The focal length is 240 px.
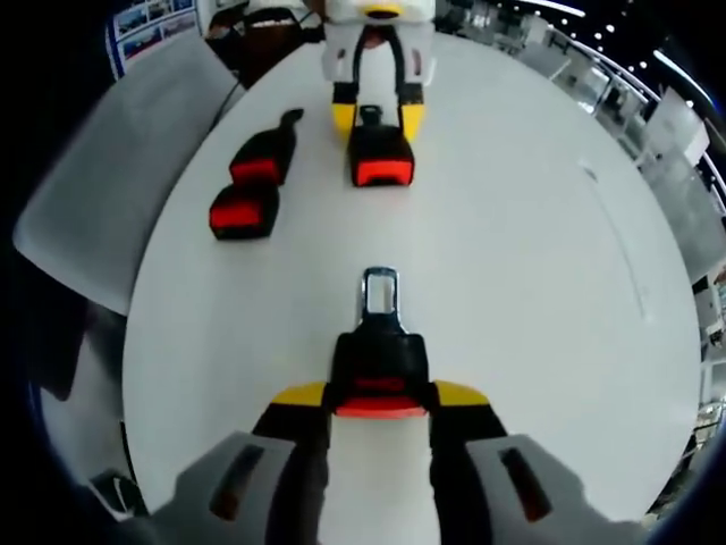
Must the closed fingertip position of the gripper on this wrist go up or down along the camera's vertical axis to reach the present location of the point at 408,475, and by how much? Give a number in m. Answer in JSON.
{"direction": "down", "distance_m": 0.058}

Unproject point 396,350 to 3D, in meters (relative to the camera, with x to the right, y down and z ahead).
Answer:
(0.013, 0.036, 0.116)

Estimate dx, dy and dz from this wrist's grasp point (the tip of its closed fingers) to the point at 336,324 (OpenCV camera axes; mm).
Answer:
(-26, -33, 21)

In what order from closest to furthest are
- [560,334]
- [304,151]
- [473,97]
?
[560,334] < [304,151] < [473,97]

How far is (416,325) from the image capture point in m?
0.148

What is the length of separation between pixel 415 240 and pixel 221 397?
0.581ft

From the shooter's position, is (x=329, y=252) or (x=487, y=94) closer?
(x=329, y=252)

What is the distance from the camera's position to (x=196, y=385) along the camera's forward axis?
123mm

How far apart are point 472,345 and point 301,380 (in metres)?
0.110

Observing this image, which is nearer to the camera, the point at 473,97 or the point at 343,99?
the point at 343,99

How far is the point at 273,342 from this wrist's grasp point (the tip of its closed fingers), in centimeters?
7.0

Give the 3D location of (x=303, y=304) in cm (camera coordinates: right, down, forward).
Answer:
(-4.4, 1.7, 15.1)

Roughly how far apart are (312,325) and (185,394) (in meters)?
0.114

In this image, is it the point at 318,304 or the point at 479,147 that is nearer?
the point at 318,304

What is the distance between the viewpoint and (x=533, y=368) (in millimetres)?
135

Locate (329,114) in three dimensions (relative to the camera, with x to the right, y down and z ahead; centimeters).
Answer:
(-5.2, -20.6, 24.8)

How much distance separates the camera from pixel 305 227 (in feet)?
0.573

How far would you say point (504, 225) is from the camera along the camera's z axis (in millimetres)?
183

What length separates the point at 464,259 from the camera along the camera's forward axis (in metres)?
0.168

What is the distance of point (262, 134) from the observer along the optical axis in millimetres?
185

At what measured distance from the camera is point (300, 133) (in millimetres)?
228

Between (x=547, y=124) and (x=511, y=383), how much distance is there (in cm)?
49.0

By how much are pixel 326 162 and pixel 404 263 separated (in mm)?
126

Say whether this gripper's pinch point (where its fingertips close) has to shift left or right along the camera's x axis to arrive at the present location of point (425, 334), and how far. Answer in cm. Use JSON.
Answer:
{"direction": "right", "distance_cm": 3.0}

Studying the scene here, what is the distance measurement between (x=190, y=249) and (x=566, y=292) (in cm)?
33.3

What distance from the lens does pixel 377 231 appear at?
6.89 inches

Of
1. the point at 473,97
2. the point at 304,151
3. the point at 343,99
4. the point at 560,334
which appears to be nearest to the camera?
the point at 560,334
